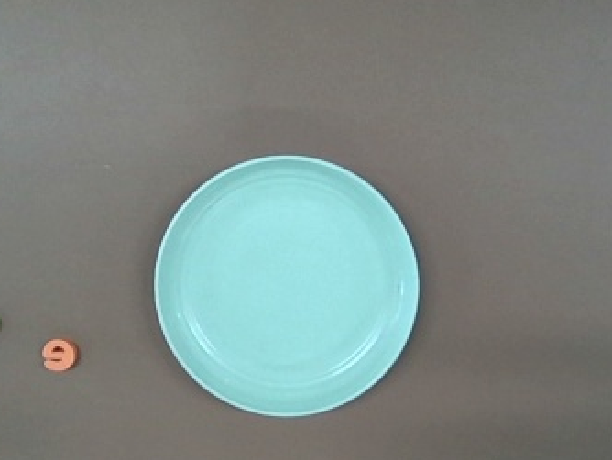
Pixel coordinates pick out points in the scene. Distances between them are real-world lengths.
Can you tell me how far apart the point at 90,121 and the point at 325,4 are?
0.198m

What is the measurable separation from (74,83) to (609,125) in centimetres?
40.9

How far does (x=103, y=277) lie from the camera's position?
55.8 cm

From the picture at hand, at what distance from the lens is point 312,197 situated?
544 mm

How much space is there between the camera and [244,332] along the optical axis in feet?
1.820

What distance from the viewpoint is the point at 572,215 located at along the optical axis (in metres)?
0.554

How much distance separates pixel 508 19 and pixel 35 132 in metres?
0.368

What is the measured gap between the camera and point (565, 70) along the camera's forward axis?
54.5 cm

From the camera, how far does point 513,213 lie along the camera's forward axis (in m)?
0.554

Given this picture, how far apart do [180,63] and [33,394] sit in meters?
0.289

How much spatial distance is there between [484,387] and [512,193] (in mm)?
156

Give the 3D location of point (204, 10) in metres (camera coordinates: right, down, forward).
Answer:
(-0.076, -0.163, 0.541)

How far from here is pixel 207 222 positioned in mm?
544

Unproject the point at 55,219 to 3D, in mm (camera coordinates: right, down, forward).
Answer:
(-196, -8, 554)

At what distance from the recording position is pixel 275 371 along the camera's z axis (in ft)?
1.825

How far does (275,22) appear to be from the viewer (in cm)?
54.2

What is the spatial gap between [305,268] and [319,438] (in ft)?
0.465

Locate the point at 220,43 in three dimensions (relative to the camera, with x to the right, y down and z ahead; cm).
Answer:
(-6.4, -14.0, 54.3)
